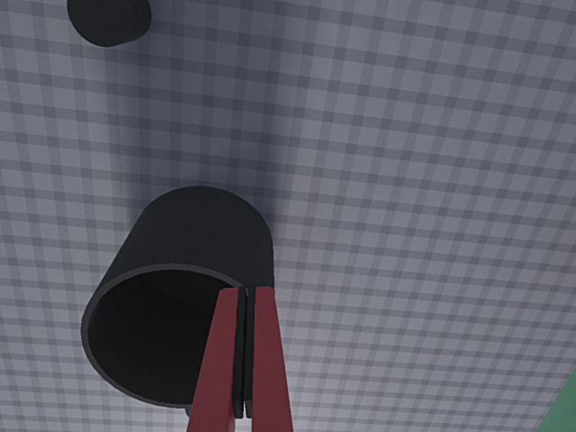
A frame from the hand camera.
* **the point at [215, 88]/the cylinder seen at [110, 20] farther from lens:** The point at [215, 88].
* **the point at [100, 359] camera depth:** 19.5 cm.
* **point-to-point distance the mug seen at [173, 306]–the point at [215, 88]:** 13.8 cm.
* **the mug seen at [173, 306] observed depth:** 26.5 cm.
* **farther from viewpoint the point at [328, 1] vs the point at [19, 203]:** The point at [19, 203].
